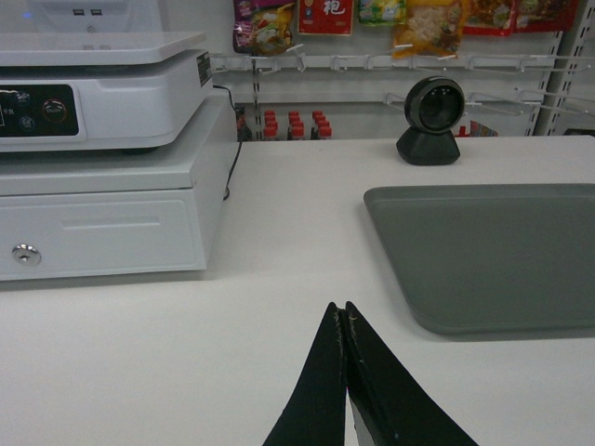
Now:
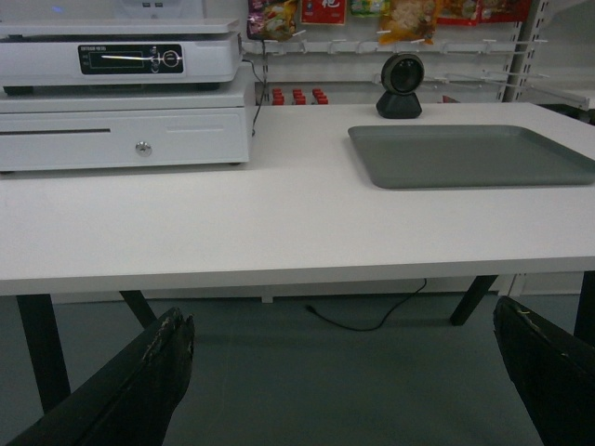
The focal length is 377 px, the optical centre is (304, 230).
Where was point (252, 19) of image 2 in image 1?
[239, 28]
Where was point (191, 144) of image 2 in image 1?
[106, 247]
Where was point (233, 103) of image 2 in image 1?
[174, 183]
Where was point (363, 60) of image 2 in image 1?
[373, 77]
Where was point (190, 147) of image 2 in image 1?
[105, 251]
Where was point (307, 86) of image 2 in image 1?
[306, 108]
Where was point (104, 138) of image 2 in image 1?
out of view
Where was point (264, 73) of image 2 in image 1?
[255, 93]
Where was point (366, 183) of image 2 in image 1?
[402, 314]
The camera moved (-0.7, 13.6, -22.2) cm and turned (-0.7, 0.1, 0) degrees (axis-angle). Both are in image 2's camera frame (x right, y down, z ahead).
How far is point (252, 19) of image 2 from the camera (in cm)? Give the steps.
Same point in image 1: (239, 28)
Lens distortion: small
With the camera's turn undone = (239, 28) rotated by (0.7, -0.1, 0) degrees = (238, 22)
Parallax in x = 238 - 252 = -14 px
Pixels from centre = 238 - 304 = -66 px
Depth = (focal length * move right - pixels from centre * move ahead) / parallax = (377 * (-0.7) - (-66) * (-22.2)) / (-14) = (-263.9 - 1465.2) / (-14) = -1729.1 / (-14) = 123.5 cm
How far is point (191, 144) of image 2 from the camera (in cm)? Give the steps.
Same point in image 1: (106, 247)
Lens distortion: small
With the camera's turn undone = (106, 247) rotated by (0.7, -0.1, 0) degrees = (105, 242)
Parallax in y = 242 - 144 = 98 px
Pixels from centre = 242 - 230 = 12 px
Depth = (focal length * move down - pixels from centre * move ahead) / parallax = (377 * 13.6 - 12 * (-22.2)) / 98 = (5127.2 - (-266.4)) / 98 = 5393.6 / 98 = 55.0 cm
